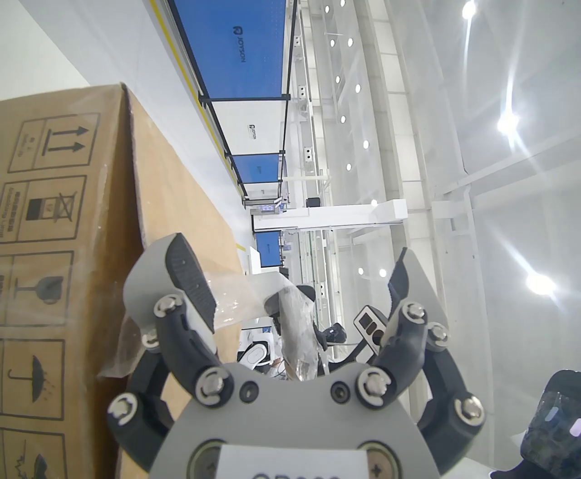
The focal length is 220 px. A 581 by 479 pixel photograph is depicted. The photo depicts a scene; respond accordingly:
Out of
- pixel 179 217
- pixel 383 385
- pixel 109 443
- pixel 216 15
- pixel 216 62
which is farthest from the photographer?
pixel 216 62

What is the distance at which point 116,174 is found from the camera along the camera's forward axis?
10.9 cm

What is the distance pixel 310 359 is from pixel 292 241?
905.1 cm

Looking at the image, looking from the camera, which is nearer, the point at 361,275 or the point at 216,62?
the point at 216,62

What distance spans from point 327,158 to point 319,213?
2.781 meters

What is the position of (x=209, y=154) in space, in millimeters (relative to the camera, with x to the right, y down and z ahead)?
(-1265, -1246, 3135)

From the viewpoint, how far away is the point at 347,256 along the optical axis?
370.58 inches

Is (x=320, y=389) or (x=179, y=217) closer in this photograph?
(x=320, y=389)

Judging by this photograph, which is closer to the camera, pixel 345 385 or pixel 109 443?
pixel 345 385

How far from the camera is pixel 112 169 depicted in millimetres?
107

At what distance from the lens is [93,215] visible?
0.098 metres

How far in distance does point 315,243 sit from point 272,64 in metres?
7.481

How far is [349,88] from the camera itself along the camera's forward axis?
865.6cm

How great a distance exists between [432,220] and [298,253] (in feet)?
16.878

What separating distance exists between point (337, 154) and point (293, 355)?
970.5 cm

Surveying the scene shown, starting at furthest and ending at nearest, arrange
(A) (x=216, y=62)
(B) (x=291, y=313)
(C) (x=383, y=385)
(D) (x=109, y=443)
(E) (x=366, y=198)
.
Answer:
1. (E) (x=366, y=198)
2. (A) (x=216, y=62)
3. (B) (x=291, y=313)
4. (D) (x=109, y=443)
5. (C) (x=383, y=385)

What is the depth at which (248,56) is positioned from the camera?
2.194 m

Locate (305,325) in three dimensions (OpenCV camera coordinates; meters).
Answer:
(0.010, 0.086, 0.216)

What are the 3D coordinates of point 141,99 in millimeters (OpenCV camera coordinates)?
(-1096, -990, 1455)

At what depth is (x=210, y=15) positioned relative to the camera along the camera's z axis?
1.751m

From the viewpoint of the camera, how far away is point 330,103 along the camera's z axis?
352.46 inches

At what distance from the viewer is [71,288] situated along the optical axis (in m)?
0.089

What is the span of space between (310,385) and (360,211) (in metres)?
8.285
